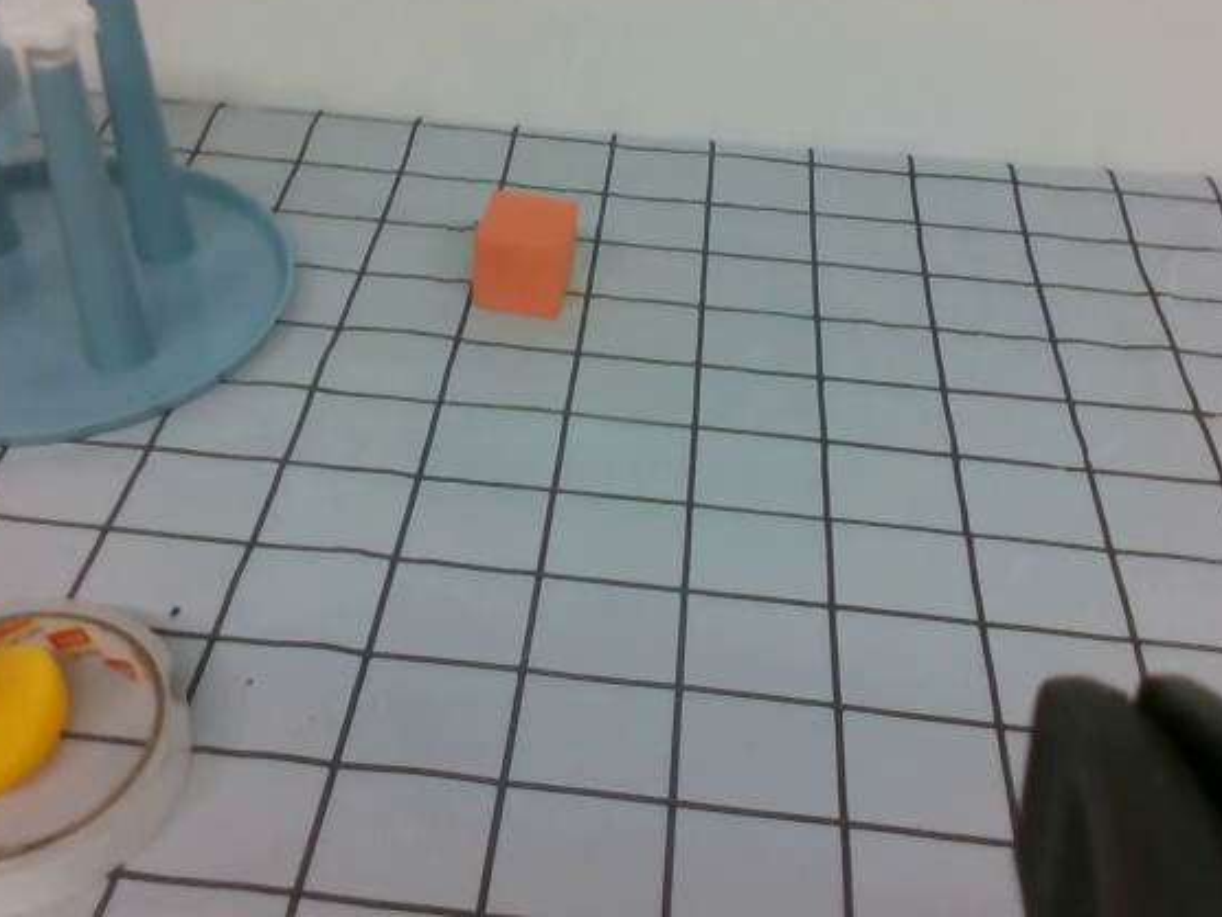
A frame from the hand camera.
Operator: I'm about to grab the orange cube near (525, 238). How wide is it, in inches?
Robot: 1.6
